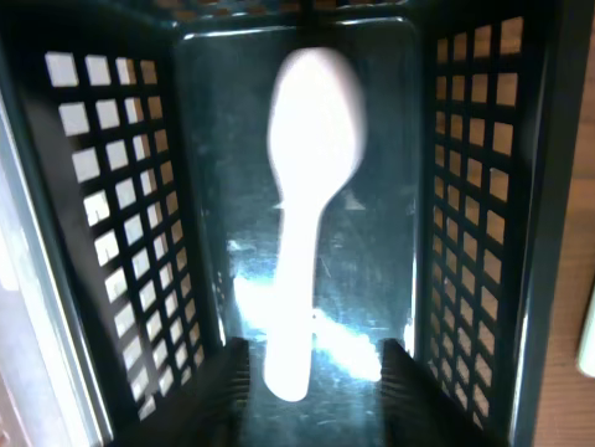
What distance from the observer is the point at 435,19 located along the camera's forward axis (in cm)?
14.2

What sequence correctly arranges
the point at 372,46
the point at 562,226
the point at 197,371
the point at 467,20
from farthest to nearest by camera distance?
the point at 197,371, the point at 372,46, the point at 467,20, the point at 562,226

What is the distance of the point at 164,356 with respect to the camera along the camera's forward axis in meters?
0.150

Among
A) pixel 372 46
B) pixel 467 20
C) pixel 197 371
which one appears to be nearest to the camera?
pixel 467 20

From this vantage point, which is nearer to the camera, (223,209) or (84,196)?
(84,196)

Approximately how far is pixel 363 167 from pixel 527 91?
3.36 inches

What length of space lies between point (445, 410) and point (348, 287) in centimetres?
12.7

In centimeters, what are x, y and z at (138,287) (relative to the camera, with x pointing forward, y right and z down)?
(13.3, -5.2, 2.1)

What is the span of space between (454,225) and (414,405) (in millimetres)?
89

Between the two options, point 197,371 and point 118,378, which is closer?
point 118,378

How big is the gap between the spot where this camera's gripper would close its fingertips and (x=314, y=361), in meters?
0.117

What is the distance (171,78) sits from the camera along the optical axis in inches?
6.25

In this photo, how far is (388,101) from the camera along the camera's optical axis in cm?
16.2

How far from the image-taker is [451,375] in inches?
6.13

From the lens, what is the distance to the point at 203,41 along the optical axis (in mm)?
158

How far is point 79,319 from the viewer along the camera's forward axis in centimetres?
10.6

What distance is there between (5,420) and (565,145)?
287 millimetres

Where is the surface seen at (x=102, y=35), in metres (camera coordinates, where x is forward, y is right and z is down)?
(0.118, -0.057, -0.055)

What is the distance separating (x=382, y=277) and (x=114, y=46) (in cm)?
14.0

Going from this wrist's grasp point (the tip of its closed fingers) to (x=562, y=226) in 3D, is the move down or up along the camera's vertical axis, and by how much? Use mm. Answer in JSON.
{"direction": "up", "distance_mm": 34}

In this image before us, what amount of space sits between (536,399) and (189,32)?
170mm

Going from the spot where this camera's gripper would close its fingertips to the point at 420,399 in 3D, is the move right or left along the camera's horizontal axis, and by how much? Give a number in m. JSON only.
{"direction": "right", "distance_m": 0.018}

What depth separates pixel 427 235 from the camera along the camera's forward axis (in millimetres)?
174

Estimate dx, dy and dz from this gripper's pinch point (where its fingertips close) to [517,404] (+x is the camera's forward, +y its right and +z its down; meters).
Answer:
(0.016, 0.059, 0.016)

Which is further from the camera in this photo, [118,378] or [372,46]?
[372,46]

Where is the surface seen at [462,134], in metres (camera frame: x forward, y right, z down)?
(0.128, 0.054, -0.029)

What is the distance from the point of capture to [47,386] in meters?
0.223
